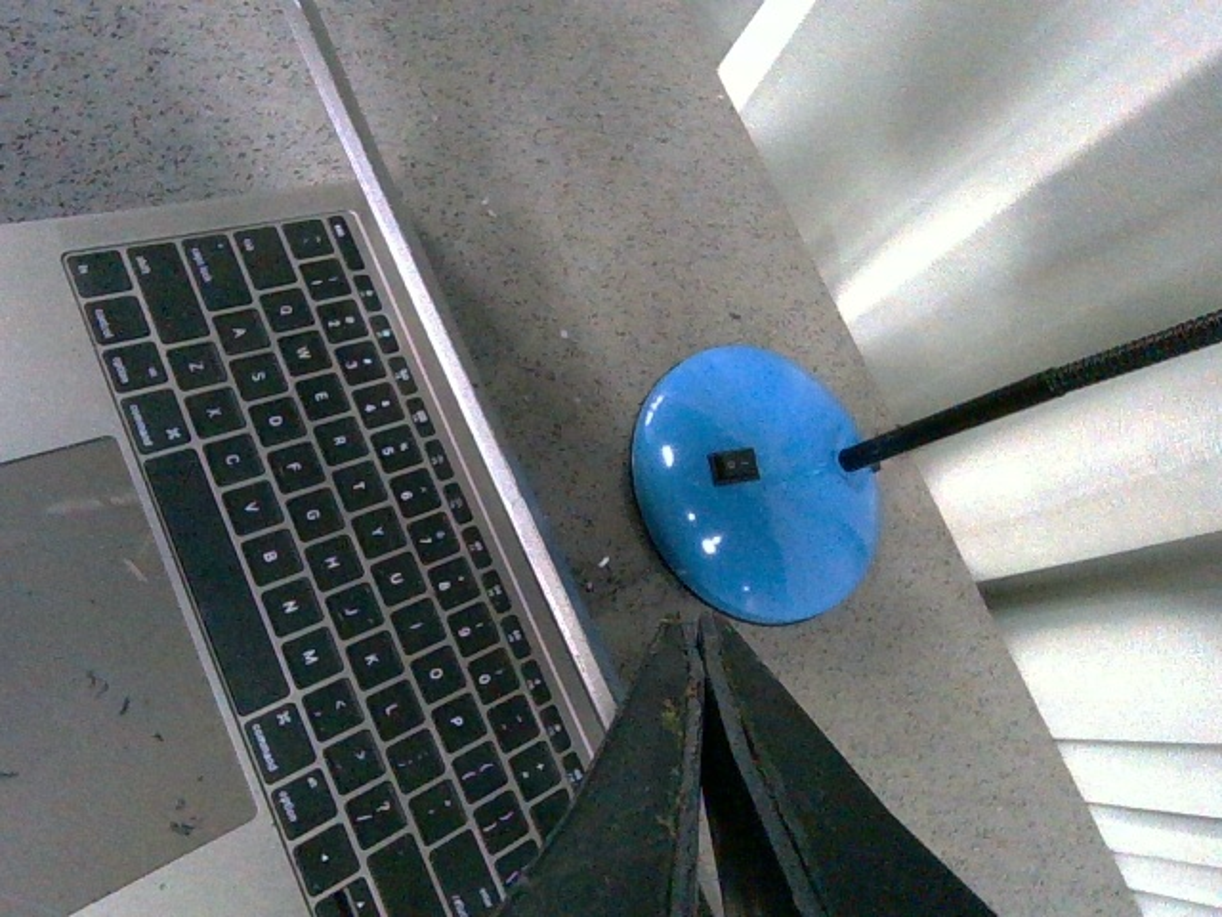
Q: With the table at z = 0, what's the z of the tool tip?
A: I'd estimate 20.4 centimetres.
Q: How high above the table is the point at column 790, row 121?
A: Its height is 1.9 centimetres.
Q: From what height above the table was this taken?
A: It's 29.3 centimetres up.
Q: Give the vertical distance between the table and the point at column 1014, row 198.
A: Its height is 11.9 centimetres.
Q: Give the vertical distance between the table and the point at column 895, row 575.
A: Its height is 0.0 centimetres.
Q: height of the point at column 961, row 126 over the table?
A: Its height is 8.7 centimetres.
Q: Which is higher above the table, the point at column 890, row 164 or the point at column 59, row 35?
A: It's the point at column 890, row 164.
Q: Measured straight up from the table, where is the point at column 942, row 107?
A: Its height is 8.5 centimetres.
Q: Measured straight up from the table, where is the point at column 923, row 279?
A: Its height is 5.8 centimetres.
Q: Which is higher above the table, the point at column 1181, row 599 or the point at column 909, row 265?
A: It's the point at column 1181, row 599.
